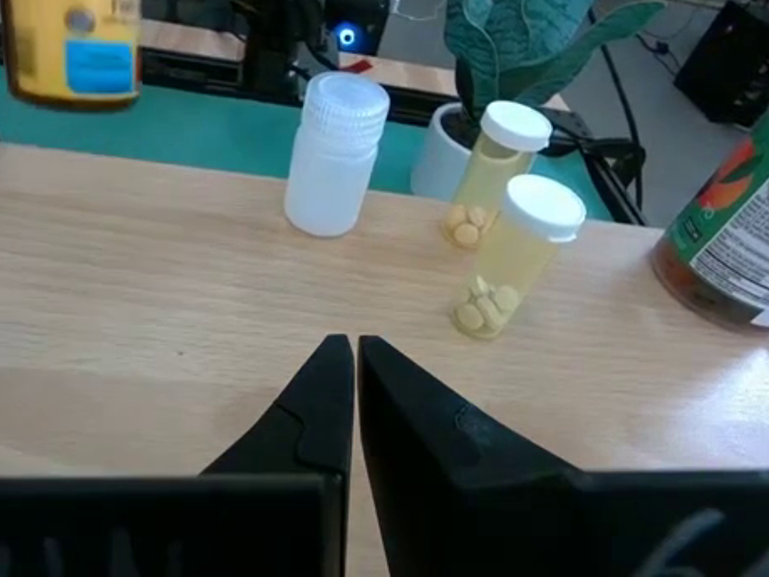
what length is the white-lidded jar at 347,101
0.066 metres

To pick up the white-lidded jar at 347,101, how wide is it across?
0.033 metres

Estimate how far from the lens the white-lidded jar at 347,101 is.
0.198 metres

